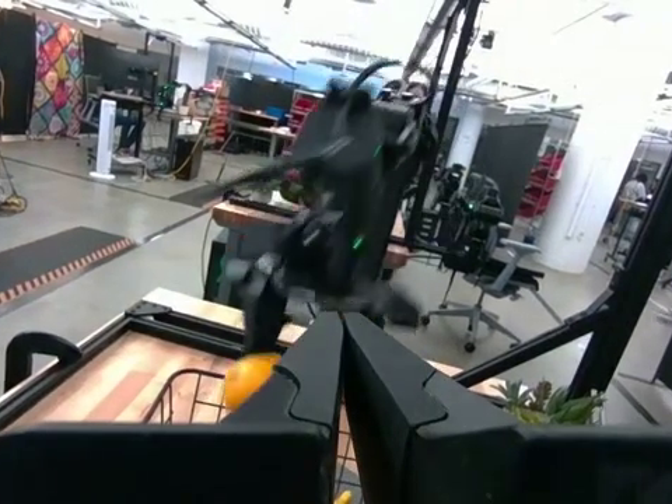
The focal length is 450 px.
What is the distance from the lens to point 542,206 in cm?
516.4

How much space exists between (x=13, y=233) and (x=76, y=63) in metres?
3.08

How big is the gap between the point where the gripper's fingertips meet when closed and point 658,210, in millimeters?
650

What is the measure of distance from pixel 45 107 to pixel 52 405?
5812 millimetres

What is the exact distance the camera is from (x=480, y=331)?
328.3 cm

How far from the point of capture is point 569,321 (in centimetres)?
67.6

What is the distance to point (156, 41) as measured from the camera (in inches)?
203.36

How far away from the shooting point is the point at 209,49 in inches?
206.50

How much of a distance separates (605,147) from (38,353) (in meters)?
5.30

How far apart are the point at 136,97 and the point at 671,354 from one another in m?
5.48

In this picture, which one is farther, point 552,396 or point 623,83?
point 623,83

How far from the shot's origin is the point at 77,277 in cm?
270.3

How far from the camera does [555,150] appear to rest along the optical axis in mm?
5026

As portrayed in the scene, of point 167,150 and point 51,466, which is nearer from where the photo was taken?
point 51,466

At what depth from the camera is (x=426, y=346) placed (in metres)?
2.89

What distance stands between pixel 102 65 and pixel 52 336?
556.4 cm

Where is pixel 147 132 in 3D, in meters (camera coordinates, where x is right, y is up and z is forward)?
(-2.416, 1.533, 5.653)

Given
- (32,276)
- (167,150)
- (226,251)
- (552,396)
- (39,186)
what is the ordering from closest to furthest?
(552,396)
(226,251)
(32,276)
(39,186)
(167,150)

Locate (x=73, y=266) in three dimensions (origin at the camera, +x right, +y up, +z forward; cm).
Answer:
(-171.2, -9.5, 283.3)

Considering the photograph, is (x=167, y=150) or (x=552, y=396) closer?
(x=552, y=396)

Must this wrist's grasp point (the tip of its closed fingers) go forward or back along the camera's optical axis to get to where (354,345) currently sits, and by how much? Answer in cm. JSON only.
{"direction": "back", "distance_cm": 2.3}

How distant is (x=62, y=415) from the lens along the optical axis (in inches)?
20.53

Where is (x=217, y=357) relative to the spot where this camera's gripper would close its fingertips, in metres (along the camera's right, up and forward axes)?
(-0.196, -0.152, 0.614)

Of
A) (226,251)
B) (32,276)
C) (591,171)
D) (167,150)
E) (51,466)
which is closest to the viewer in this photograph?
(51,466)

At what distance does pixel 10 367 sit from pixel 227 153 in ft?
17.99

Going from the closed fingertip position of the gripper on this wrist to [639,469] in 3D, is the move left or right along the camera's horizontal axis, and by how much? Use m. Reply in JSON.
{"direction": "right", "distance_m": 0.021}

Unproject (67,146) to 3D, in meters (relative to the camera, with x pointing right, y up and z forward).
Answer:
(-3.678, 1.451, 5.959)
